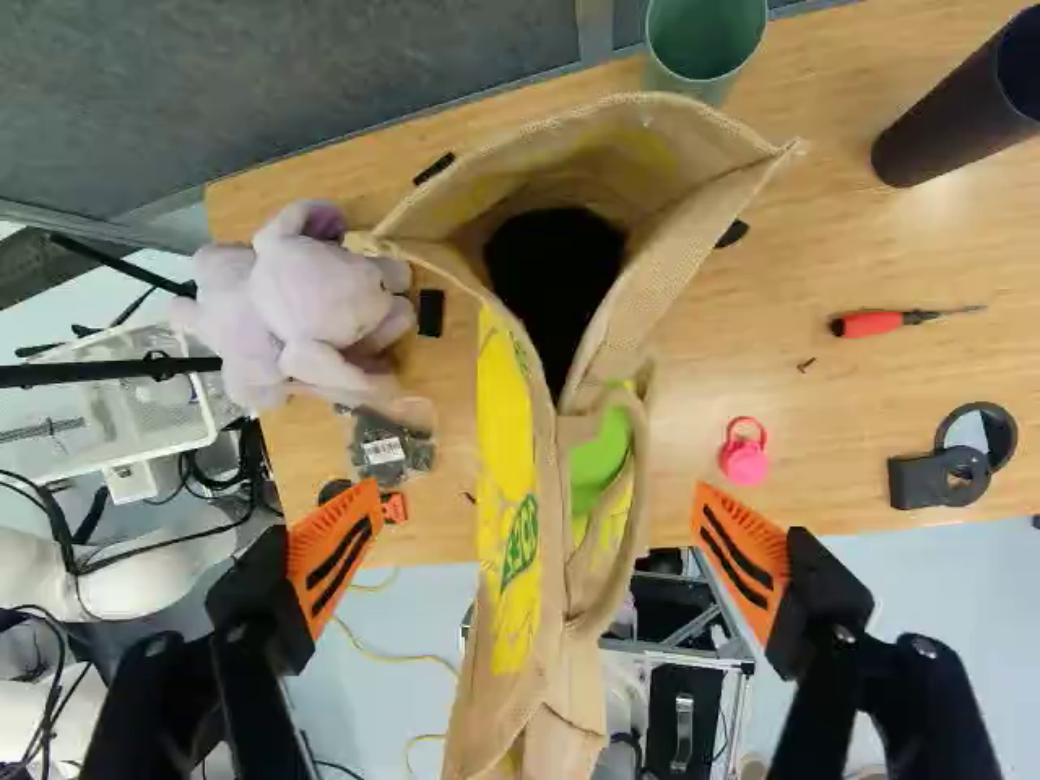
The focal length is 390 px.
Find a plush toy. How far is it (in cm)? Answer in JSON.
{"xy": [298, 312], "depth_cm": 39.2}
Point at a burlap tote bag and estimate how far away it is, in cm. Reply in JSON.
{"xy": [658, 163], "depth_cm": 23.2}
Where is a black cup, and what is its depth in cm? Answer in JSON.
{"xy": [912, 145], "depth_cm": 36.5}
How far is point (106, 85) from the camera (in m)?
0.39
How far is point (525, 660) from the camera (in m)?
0.29
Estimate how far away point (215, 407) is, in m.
0.61
